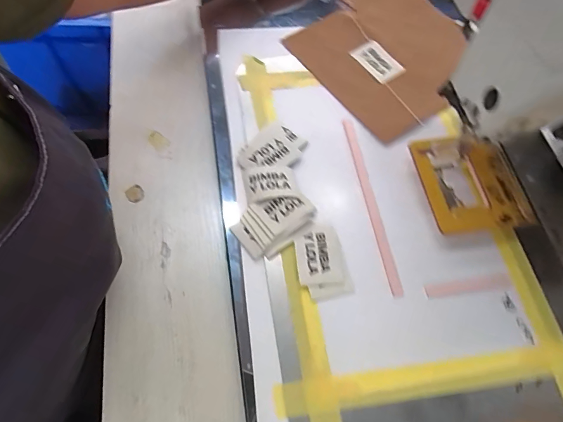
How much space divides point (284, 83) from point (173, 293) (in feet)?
0.88

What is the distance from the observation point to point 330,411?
0.888 ft

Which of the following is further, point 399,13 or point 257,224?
point 399,13

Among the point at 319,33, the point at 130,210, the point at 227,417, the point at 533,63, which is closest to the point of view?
the point at 533,63

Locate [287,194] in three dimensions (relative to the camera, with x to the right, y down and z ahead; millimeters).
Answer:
(5, -16, 338)

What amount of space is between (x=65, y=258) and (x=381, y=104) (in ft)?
1.16

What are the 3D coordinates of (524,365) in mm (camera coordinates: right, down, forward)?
(203, 130, 296)

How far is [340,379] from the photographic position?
0.923ft

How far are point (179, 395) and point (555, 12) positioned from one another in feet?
1.22

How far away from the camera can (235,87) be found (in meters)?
0.41

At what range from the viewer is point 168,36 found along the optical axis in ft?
1.58

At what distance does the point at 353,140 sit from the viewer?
1.276 feet

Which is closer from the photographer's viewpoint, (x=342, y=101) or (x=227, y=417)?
(x=227, y=417)

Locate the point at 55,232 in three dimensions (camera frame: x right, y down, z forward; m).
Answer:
(-0.147, 0.014, 0.226)

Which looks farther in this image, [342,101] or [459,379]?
[342,101]

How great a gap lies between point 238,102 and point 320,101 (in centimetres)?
9.4

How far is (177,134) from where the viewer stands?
39.7cm

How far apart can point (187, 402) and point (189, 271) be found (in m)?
0.11

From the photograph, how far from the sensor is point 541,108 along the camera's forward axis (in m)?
0.27

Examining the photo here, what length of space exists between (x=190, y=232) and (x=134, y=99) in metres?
0.19

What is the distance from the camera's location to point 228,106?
15.59 inches

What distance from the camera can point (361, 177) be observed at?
0.37 meters

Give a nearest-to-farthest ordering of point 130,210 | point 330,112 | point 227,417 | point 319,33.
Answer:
1. point 227,417
2. point 130,210
3. point 330,112
4. point 319,33
